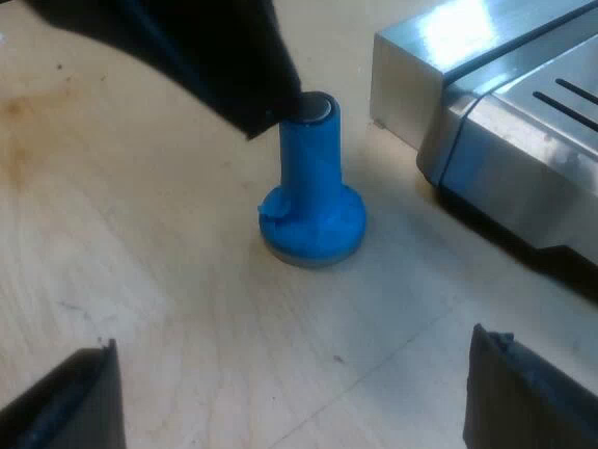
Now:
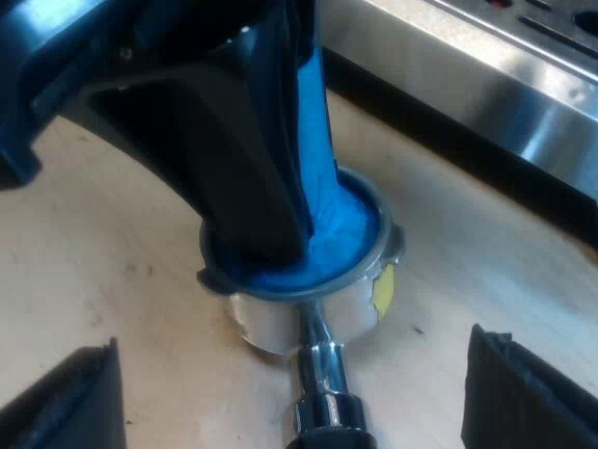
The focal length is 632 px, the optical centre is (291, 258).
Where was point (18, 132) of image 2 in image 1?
moved
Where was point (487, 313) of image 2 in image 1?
out of view
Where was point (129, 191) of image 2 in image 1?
[398, 428]
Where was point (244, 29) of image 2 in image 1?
out of view
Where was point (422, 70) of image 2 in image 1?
out of view
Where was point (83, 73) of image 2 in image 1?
out of view
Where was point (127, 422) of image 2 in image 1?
out of view
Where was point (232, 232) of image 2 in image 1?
out of view
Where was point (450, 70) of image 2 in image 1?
out of view
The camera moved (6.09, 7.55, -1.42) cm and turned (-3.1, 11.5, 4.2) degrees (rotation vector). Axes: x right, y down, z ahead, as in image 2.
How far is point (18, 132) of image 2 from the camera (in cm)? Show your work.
Same point in image 1: it moved, so can't triangulate
Estimated depth ≈ 9.5 cm
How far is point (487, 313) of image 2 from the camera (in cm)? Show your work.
Same point in image 1: out of view, so can't triangulate
Estimated depth ≈ 23.2 cm
